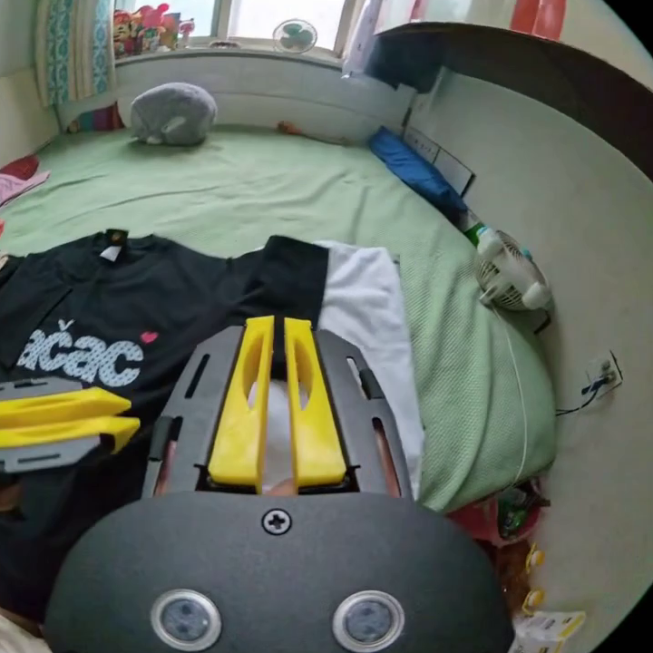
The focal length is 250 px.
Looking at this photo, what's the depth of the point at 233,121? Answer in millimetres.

approximately 1035 millimeters

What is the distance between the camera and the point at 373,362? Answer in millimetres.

approximately 319 millimeters

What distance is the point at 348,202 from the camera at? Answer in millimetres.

approximately 710 millimeters

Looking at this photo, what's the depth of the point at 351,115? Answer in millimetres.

approximately 1128 millimeters

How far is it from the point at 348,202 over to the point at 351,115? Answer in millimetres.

approximately 905 millimeters

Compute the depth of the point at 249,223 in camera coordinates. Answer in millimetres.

approximately 530 millimeters

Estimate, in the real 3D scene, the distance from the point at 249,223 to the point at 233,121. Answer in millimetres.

approximately 1048 millimeters

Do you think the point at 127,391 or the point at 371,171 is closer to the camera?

the point at 127,391

